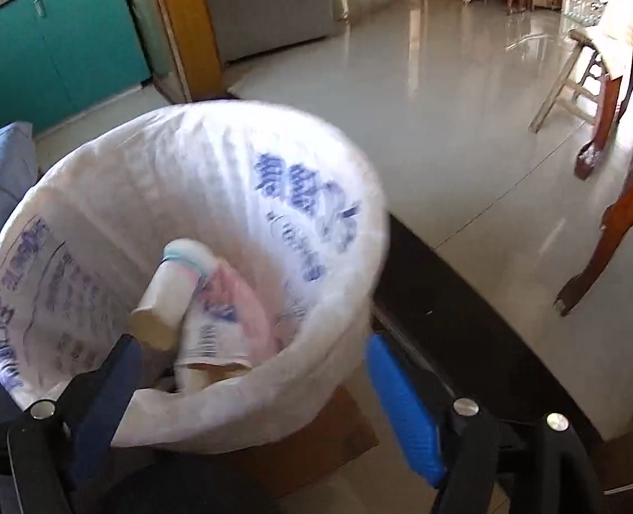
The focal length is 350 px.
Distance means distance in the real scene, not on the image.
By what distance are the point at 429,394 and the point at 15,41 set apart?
1.854 meters

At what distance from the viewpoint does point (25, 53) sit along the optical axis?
0.973 meters

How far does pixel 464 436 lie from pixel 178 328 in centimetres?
22.6

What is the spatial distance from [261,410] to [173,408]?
3.5cm

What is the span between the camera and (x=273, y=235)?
329 millimetres

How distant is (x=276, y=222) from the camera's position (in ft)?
1.050

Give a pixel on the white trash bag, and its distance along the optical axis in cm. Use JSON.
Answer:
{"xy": [319, 195], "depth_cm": 26.5}

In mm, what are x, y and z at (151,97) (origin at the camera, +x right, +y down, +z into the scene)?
(-761, -768, 1417)

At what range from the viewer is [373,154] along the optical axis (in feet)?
3.425

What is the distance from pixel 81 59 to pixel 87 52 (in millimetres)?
43

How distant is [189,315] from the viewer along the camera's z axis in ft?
0.835

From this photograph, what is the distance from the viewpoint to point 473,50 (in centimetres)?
174.3

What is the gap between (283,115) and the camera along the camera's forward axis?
0.869 ft

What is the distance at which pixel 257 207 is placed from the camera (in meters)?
0.330

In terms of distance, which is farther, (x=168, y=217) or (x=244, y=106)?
(x=168, y=217)

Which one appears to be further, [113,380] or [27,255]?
[27,255]

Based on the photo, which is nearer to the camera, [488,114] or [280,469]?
[280,469]

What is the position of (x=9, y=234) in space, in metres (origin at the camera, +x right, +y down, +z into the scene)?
(-0.235, -0.016, 0.195)
